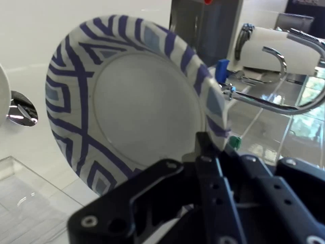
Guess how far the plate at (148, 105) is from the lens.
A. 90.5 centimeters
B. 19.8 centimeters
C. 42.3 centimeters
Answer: B.
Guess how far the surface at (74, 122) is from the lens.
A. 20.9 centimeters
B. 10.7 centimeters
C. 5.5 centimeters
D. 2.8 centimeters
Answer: A.
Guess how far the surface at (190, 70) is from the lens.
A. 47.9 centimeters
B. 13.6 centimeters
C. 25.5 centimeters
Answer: B.
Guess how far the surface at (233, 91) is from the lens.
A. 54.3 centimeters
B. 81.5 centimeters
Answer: B.
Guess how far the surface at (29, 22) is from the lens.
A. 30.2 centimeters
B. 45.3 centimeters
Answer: A.
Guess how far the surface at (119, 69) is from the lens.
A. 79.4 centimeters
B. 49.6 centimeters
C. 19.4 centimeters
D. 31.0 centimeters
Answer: C.
